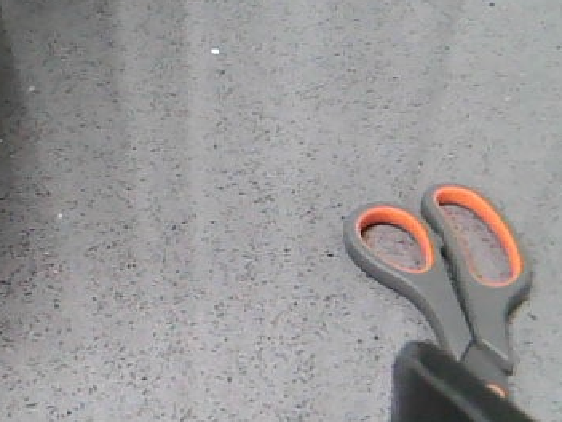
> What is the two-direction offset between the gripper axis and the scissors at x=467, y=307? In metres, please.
0.129 right; 0.097 down
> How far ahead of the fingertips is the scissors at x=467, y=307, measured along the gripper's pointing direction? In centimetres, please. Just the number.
19.4
